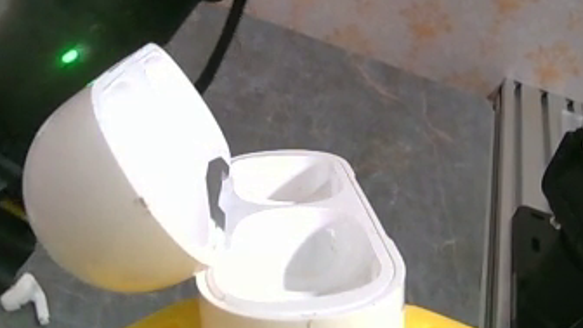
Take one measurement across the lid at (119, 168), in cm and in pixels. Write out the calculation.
Real size ≈ 2.0 cm
Edge pixels: (73, 98), (190, 274)
Size in the image = √((190 - 73)² + (274 - 98)²) = 211 px
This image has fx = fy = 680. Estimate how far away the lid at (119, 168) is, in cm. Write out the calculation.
Distance = focal length · real size / size in the image = 680 · 2.0 / 211 = 6.4 cm
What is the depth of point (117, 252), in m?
0.062
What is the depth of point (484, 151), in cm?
63.4
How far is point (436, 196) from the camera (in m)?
0.567
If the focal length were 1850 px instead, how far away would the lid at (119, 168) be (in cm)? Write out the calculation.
Distance = focal length · real size / size in the image = 1850 · 2.0 / 211 = 17.5 cm
